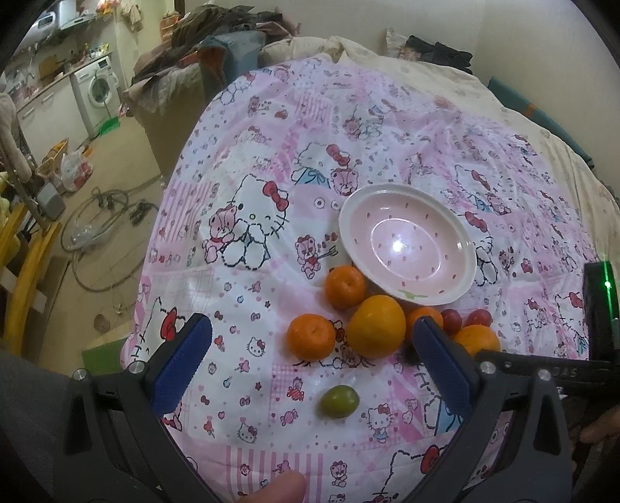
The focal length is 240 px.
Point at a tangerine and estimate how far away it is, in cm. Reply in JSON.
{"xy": [310, 336], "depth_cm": 19.2}
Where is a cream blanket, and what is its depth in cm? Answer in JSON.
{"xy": [445, 85], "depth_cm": 85.8}
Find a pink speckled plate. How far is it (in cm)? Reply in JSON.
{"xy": [463, 284], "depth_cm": 24.7}
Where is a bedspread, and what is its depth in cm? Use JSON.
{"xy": [387, 147], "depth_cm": 41.4}
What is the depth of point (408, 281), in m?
0.270
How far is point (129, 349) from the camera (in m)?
0.206
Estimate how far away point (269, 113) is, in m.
0.422
